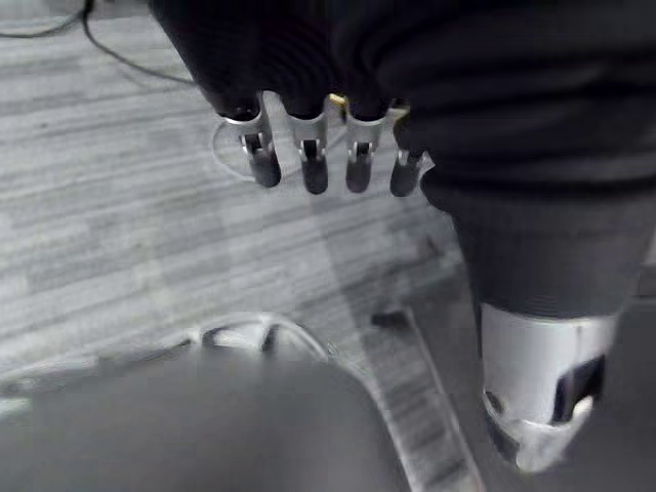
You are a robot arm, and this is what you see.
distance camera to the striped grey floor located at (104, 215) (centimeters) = 57
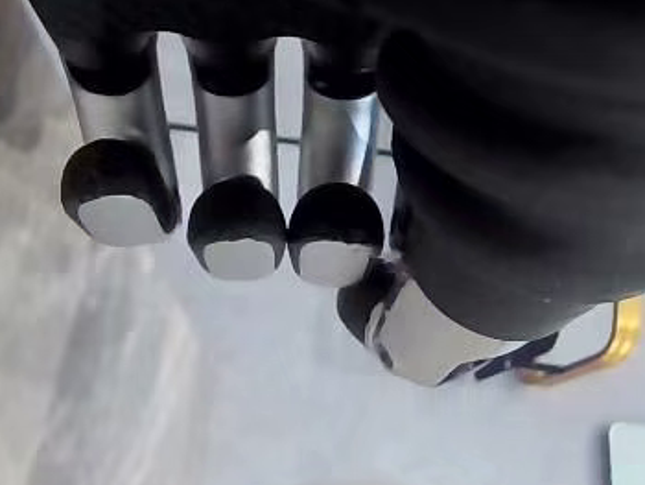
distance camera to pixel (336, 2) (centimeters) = 7
